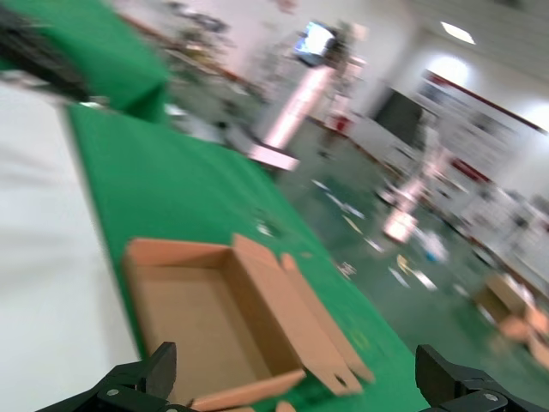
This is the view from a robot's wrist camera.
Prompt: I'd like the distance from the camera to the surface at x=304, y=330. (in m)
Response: Maybe 0.554 m.

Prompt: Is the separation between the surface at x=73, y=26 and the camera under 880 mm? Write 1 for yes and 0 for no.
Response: 0

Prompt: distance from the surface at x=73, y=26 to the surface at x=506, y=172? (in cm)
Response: It's about 638.3 cm.

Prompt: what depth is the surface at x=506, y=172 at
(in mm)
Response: Around 5613 mm.

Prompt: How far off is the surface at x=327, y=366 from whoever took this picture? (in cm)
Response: Depth: 52.1 cm.

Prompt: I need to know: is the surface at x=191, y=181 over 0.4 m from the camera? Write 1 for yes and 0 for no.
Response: 1

